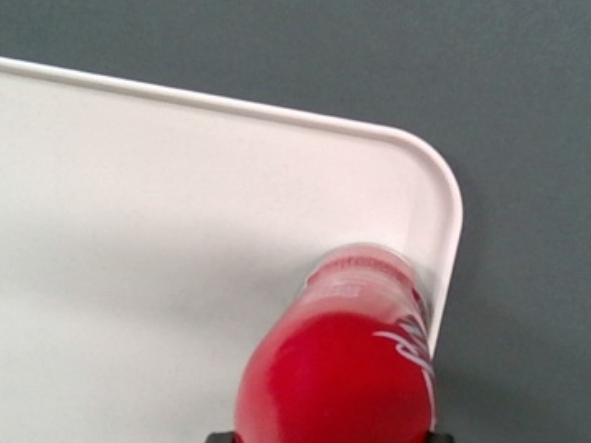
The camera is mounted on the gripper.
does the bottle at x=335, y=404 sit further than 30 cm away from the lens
Nope
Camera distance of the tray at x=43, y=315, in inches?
11.5 in, roughly.
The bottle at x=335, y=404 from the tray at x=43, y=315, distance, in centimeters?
Somewhere around 20.3 cm.
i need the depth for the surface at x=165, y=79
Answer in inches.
About 10.5 in from the camera.
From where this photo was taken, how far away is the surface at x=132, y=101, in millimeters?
Close to 268 mm.
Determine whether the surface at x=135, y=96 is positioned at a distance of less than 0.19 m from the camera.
Nope
